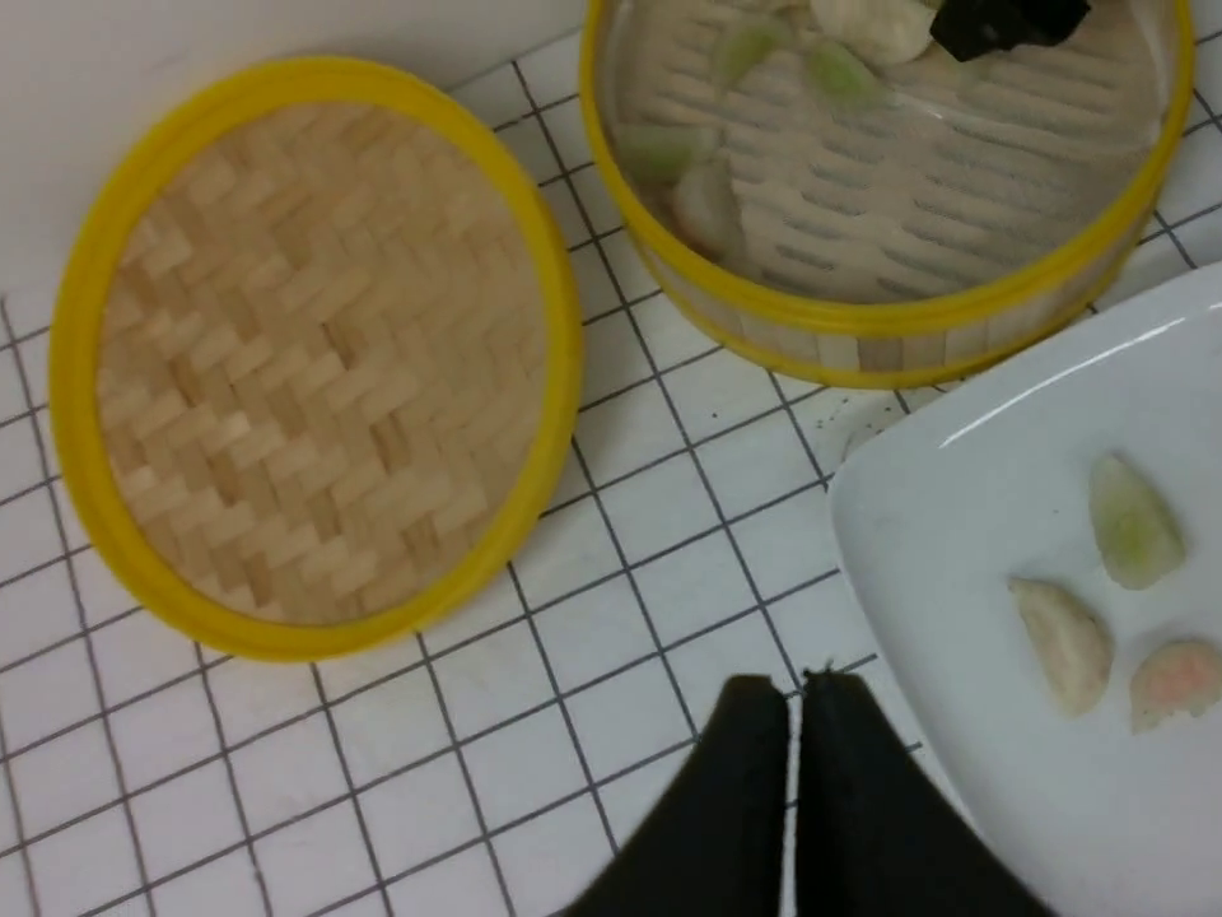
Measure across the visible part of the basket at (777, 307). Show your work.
Real size ≈ 21.7 cm
Opposite edges: (611, 194), (1156, 194)
Apparent size = 1156 − 611 = 545 px
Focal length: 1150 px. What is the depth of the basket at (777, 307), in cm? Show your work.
Distance = focal length × real size ÷ apparent size = 1150 × 21.7 ÷ 545 = 45.8 cm
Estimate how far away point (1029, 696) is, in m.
0.459
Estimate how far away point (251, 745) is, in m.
0.496
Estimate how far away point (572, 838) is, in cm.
46.9
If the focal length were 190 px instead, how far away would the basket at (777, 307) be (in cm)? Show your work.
Distance = focal length × real size ÷ apparent size = 190 × 21.7 ÷ 545 = 7.6 cm
